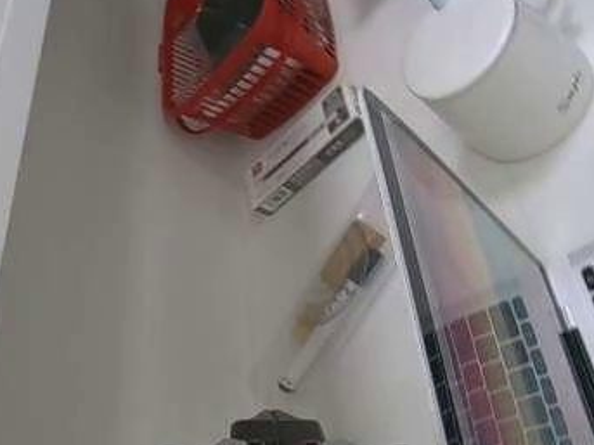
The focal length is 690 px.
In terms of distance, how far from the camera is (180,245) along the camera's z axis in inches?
23.84

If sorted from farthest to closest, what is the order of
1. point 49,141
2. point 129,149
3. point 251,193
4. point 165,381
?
point 251,193, point 129,149, point 49,141, point 165,381

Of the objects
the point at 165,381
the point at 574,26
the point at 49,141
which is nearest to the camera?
the point at 574,26

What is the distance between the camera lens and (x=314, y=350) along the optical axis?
0.54 m

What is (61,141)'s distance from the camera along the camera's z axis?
1.895 feet

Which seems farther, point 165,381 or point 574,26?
point 165,381

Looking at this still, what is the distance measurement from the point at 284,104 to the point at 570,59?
0.30 m

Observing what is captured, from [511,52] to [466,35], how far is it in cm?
3.2

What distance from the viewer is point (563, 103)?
42.3 centimetres

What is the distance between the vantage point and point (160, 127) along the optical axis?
67.0cm

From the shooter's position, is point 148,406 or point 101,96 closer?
point 148,406

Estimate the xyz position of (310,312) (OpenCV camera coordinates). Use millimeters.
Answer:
(11, 74, 555)

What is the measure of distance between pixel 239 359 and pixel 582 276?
0.959 feet

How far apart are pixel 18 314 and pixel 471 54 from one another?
1.120 feet

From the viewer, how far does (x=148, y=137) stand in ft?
2.14

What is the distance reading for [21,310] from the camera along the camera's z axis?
1.542ft

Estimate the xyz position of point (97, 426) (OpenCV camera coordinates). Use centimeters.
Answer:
(-13.9, 14.3, 46.0)

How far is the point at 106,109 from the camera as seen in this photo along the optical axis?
0.64 m

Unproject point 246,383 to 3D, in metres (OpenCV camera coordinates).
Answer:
(-0.043, 0.137, 0.569)

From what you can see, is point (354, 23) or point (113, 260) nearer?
point (113, 260)

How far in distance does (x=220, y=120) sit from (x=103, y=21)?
0.17m

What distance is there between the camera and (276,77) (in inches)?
24.44

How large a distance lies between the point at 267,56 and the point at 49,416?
1.139 ft
